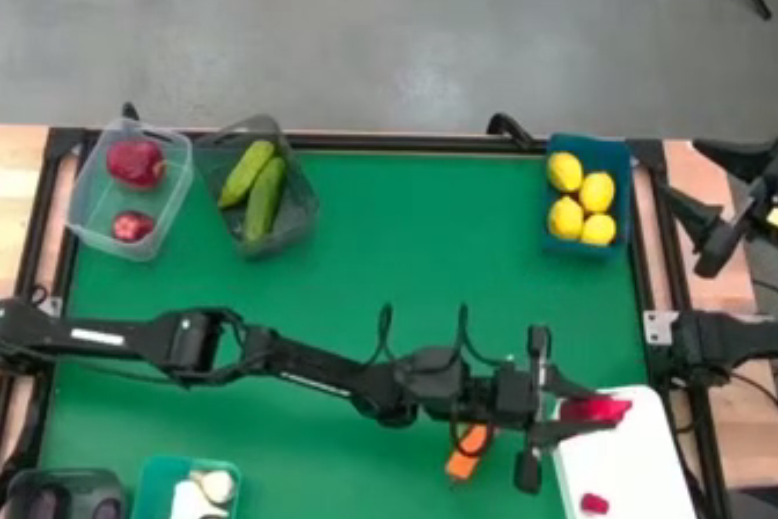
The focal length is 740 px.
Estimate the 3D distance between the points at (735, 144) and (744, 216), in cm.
8.5
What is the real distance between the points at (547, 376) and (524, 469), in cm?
10.6
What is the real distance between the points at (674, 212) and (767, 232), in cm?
8.6
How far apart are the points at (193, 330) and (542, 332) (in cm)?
39.3
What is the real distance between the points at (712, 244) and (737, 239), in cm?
2.7
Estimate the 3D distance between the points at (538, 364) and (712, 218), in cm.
24.6
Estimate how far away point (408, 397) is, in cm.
84.6
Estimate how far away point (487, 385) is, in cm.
82.9
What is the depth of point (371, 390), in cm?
86.1
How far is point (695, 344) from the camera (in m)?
0.920
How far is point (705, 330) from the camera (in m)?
0.917
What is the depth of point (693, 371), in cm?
92.0
